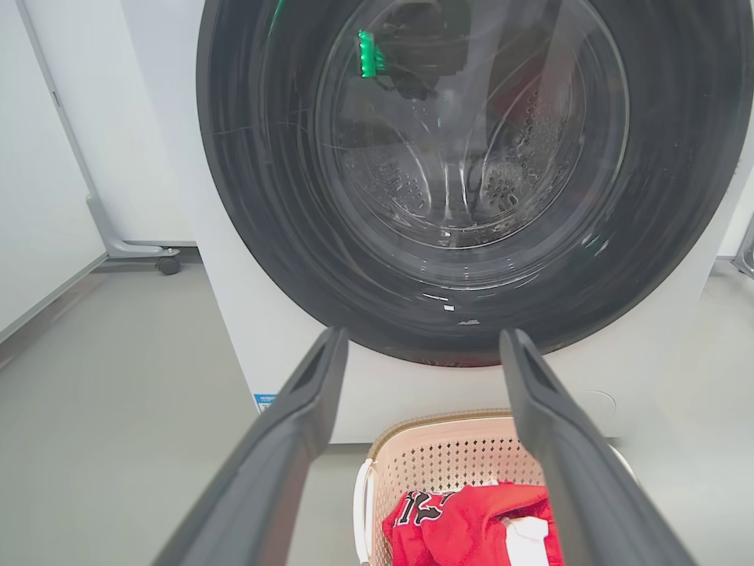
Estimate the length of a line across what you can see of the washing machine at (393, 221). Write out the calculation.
True size ≈ 55.7 cm
Edges: (191, 221), (727, 221)
Size in pixels = 727 - 191 = 536 px
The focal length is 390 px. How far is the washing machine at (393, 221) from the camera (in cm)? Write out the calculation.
Distance = focal length * true size / size in pixels = 390 * 55.7 / 536 = 40.5 cm
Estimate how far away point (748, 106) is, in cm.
29.8
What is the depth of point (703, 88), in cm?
30.6
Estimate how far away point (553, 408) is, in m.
0.07
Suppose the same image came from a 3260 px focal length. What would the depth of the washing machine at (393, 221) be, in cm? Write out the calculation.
Distance = focal length * true size / size in pixels = 3260 * 55.7 / 536 = 338.8 cm
